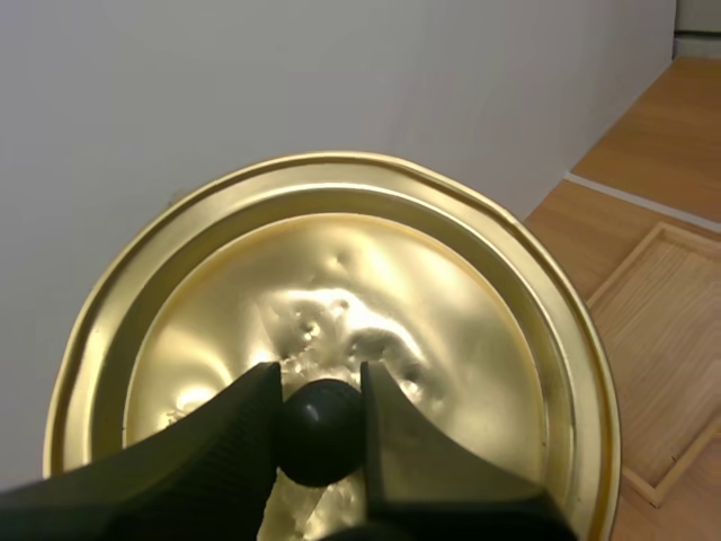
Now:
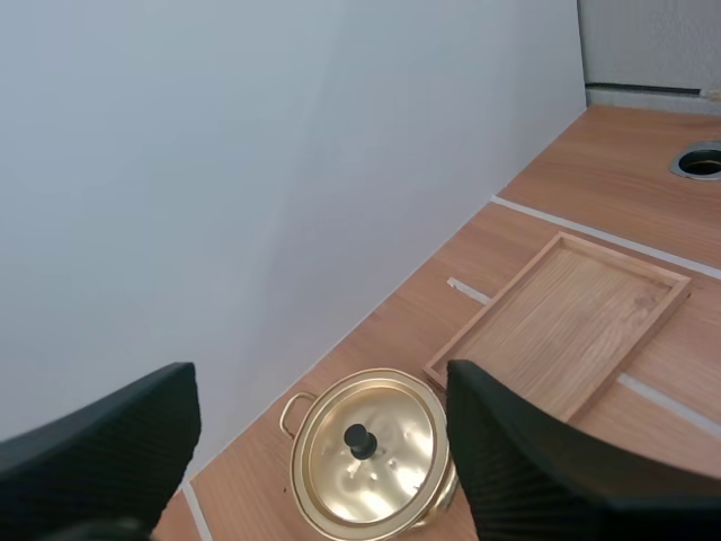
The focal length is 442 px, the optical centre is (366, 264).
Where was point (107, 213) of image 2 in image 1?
hidden
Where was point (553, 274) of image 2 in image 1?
[655, 272]
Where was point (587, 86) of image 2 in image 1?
[677, 34]
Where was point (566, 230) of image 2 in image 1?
[663, 218]
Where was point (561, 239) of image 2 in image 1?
[662, 231]
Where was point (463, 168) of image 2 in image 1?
[542, 147]
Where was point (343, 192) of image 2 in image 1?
hidden
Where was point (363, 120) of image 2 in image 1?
[447, 106]
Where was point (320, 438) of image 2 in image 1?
hidden
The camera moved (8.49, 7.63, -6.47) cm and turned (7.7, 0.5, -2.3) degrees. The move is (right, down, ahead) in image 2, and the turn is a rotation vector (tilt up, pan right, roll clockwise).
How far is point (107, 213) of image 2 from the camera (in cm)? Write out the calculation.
Match in image 1: hidden, so can't triangulate
Estimated depth ≈ 39.7 cm
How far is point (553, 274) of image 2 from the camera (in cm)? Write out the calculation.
Match in image 1: (655, 272)
Lens distortion: small
With the camera's turn undone = (655, 272) rotated by (-7.7, -0.5, 2.3) degrees = (652, 343)
Shift in x = 652 - 553 = 99 px
Pixels from centre = 652 - 366 = 286 px
Depth = (focal length · move right - pixels from centre · move ahead) / shift = (442 · 8.49 - 286 · (-6.47)) / 99 = (3752.58 - (-1850.42)) / 99 = 5603 / 99 = 56.6 cm
